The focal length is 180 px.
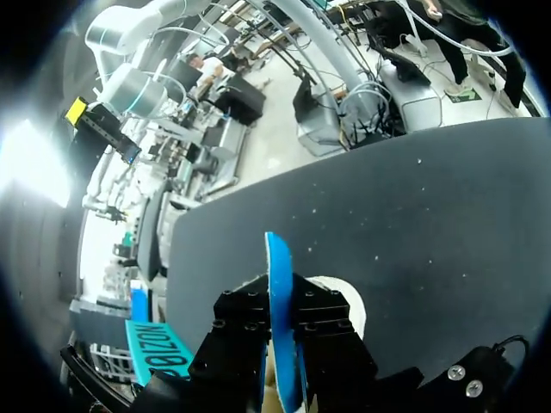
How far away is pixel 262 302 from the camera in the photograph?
7.8cm

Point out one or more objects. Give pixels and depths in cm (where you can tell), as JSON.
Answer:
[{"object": "shoe", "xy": [349, 300]}, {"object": "blue insole", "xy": [277, 310], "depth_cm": 8.4}]

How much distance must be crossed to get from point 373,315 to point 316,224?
11.2 centimetres

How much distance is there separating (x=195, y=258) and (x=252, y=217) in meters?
0.21

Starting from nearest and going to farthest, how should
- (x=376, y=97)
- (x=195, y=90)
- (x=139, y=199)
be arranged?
1. (x=376, y=97)
2. (x=195, y=90)
3. (x=139, y=199)

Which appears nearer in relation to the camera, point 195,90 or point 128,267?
point 195,90

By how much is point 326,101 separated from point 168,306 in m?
1.16

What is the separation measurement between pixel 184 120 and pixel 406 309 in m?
2.38

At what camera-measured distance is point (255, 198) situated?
282 millimetres

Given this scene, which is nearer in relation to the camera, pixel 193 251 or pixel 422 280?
pixel 422 280

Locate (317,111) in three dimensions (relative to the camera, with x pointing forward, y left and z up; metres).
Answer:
(0.849, -0.193, 0.532)

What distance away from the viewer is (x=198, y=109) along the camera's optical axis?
175.4 cm

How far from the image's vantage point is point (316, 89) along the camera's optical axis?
3.016 feet

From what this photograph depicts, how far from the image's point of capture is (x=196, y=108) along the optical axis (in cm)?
172.2

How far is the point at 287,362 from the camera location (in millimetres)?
76

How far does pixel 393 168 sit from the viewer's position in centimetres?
15.1

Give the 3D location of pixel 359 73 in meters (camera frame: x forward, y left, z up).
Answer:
(0.714, -0.431, 0.757)

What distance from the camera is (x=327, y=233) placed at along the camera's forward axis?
183 mm
